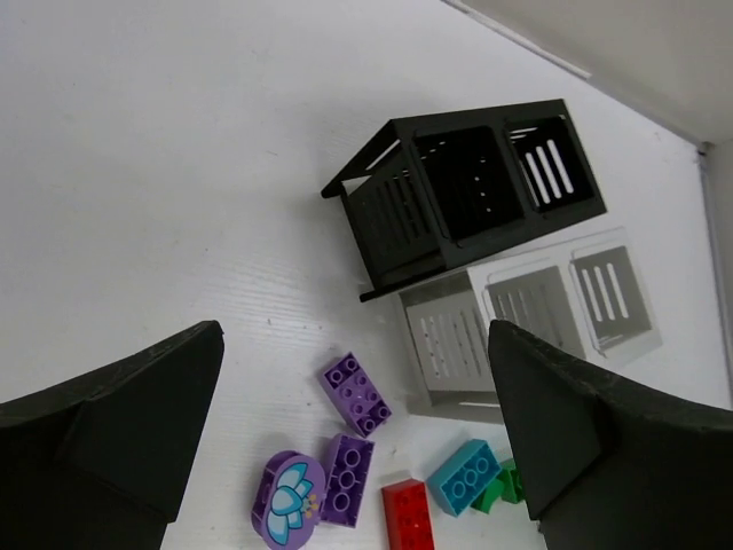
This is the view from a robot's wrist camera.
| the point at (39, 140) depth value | 31 cm. |
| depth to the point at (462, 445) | 42 cm. |
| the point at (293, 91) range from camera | 42 cm. |
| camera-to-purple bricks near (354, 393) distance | 36 cm. |
